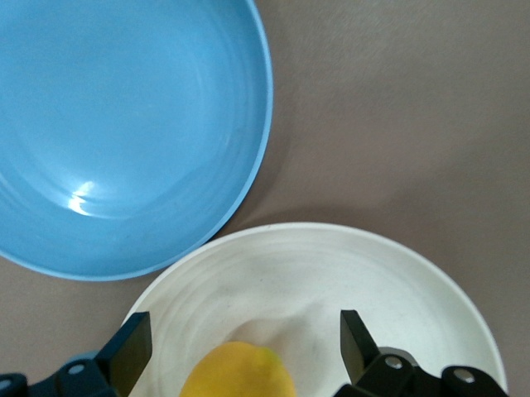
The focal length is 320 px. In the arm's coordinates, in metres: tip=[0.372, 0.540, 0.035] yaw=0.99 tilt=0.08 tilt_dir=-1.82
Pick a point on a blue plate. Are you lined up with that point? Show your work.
Blue plate: at (137, 101)
Going straight down, the gripper lands at: (252, 291)
Gap right in the image ≈ -0.066 m
Gap up in the image ≈ 0.113 m
Image right, in the arm's axes = (cos(yaw), sin(yaw)) = (cos(0.99), sin(0.99)) = (0.549, 0.836)
Image up, in the arm's axes = (-sin(yaw), cos(yaw)) = (-0.836, 0.549)
Move = gap right × image right + gap up × image up = -0.066 × (0.549, 0.836) + 0.113 × (-0.836, 0.549) = (-0.131, 0.007) m
Goal = tip + move = (0.372, 0.540) + (-0.131, 0.007) = (0.241, 0.547) m
Length of the move = √((-0.131)² + 0.007²) = 0.131 m
Lined up (within 0.02 m)? 0.131 ≥ 0.02, so no
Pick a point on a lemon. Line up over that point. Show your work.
Lemon: at (238, 368)
Going straight down, the gripper lands at: (252, 291)
Gap right in the image ≈ -0.005 m
Gap up in the image ≈ -0.026 m
Image right, in the arm's axes = (cos(yaw), sin(yaw)) = (cos(0.99), sin(0.99)) = (0.549, 0.836)
Image up, in the arm's axes = (-sin(yaw), cos(yaw)) = (-0.836, 0.549)
Move = gap right × image right + gap up × image up = -0.005 × (0.549, 0.836) + (-0.026) × (-0.836, 0.549) = (0.019, -0.018) m
Goal = tip + move = (0.372, 0.540) + (0.019, -0.018) = (0.391, 0.522) m
Length of the move = √(0.019² + (-0.018)²) = 0.026 m
Lined up already (within 0.02 m)? 0.026 ≥ 0.02, so no
